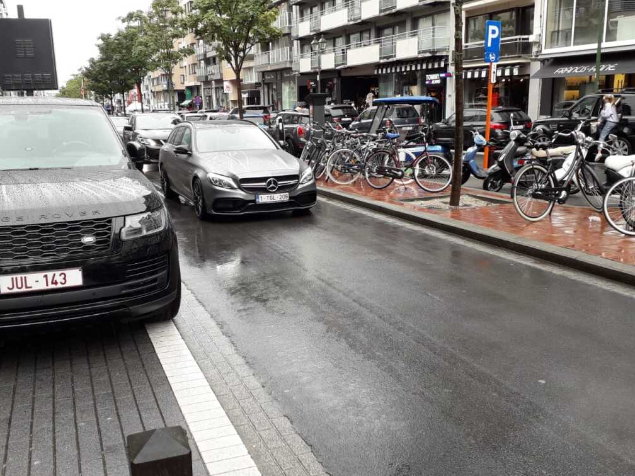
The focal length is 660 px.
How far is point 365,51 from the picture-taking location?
140 feet

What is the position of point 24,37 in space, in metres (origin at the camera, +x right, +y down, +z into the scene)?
(-10.19, -6.97, 22.67)

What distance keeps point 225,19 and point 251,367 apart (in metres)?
24.7

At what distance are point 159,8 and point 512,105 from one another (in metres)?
30.2

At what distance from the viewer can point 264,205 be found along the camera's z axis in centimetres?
999

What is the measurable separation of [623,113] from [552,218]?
8763 millimetres

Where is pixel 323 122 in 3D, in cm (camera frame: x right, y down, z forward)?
(19, -375, 2140)

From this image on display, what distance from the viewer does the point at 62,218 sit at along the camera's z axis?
13.9 ft

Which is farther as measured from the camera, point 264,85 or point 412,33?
point 264,85

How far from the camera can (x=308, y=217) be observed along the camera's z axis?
34.4 ft

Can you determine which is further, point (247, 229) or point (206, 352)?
point (247, 229)

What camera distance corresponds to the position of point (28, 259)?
4.15 meters

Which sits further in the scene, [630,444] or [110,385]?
[110,385]

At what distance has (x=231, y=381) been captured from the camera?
4.19 metres

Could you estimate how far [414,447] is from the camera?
3354 millimetres

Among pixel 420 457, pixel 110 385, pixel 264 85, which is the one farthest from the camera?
pixel 264 85

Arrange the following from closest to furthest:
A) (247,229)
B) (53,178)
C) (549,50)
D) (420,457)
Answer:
1. (420,457)
2. (53,178)
3. (247,229)
4. (549,50)

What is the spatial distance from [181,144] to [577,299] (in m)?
8.04

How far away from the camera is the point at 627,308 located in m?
5.64

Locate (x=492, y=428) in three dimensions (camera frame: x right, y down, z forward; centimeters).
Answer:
(94, 103, 356)

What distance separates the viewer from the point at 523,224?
8.97 m

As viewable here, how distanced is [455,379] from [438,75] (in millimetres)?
34191

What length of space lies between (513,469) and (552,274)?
399cm
